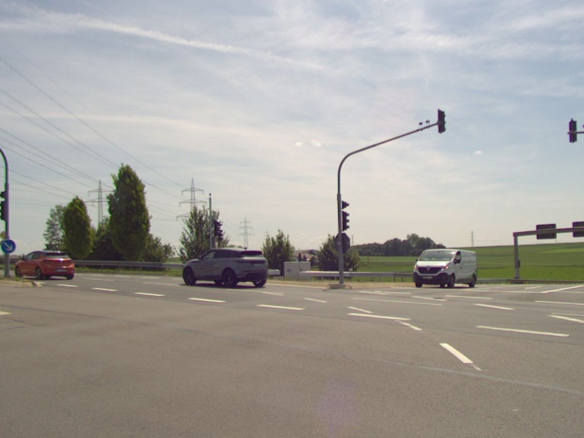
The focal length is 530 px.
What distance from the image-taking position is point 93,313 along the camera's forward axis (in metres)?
12.5

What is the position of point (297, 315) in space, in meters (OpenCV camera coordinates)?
(0.14, 2.11, 11.74)

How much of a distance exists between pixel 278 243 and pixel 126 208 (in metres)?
18.6

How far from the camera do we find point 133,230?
154ft

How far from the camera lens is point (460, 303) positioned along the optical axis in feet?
52.4

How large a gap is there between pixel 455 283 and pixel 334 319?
15954 mm

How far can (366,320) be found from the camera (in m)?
10.6

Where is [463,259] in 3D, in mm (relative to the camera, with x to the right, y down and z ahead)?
(8734, 2013, 26607)

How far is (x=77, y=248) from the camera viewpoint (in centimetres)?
5403

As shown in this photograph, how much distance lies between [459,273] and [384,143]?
27.0ft

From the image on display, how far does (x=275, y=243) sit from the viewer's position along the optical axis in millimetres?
59479

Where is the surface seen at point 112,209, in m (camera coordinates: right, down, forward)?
(-15.95, -0.77, 47.43)

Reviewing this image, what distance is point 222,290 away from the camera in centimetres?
2132

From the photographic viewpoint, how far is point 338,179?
23.3m

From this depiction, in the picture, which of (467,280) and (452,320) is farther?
(467,280)

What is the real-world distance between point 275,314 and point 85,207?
48820 millimetres

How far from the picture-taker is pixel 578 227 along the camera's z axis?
6106 centimetres

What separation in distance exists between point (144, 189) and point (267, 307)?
37.7 meters

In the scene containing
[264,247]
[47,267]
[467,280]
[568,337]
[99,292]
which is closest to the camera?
[568,337]

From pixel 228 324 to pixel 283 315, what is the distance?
1954 millimetres

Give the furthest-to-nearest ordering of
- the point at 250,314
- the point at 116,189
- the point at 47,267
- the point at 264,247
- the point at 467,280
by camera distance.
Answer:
the point at 264,247
the point at 116,189
the point at 467,280
the point at 47,267
the point at 250,314

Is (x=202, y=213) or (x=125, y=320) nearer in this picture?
(x=125, y=320)
